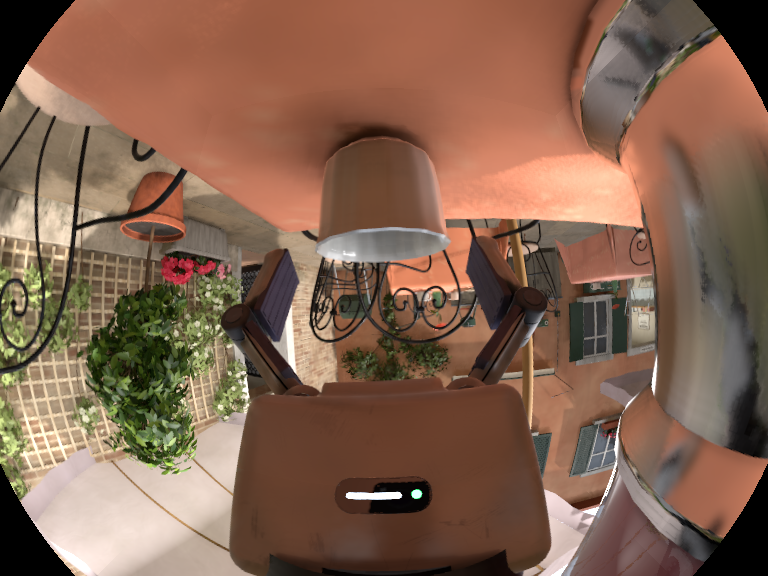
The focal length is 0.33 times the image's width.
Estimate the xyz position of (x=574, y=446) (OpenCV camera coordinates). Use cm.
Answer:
(419.0, 348.6, 370.5)

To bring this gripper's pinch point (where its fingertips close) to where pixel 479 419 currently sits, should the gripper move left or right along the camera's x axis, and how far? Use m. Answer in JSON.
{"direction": "right", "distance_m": 0.023}

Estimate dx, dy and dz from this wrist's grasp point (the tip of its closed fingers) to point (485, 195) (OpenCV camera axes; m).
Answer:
(0.102, -0.076, 0.092)

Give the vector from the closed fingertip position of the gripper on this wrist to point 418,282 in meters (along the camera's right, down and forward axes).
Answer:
(0.208, -0.017, 1.377)

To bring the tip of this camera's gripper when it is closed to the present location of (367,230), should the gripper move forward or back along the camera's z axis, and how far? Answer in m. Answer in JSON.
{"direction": "back", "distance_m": 0.018}

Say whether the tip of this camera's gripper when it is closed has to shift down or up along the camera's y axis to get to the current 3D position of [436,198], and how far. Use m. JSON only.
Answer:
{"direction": "up", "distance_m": 0.035}

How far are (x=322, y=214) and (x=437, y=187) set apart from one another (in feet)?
0.231

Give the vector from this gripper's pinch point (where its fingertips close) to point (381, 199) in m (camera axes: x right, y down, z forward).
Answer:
(0.001, -0.027, -0.016)

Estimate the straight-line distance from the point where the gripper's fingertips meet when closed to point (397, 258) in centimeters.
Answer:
6.2

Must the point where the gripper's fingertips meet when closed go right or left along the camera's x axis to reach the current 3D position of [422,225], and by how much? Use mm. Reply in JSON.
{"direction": "right", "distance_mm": 21}

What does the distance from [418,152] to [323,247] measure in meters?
0.083

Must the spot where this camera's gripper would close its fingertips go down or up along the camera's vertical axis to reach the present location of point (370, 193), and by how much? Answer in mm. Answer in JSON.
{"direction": "up", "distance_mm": 31}

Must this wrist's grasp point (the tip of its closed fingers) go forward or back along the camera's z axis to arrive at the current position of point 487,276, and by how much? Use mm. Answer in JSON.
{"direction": "back", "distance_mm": 26}

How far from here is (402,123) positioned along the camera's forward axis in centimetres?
12.6

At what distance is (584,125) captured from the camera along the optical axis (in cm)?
8.8

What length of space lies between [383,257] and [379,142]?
91 millimetres

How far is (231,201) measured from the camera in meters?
1.647

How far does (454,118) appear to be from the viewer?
0.392ft

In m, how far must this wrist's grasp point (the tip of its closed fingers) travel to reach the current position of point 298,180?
0.109

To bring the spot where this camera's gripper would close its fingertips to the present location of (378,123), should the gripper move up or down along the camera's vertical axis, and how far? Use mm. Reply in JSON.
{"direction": "up", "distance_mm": 78}
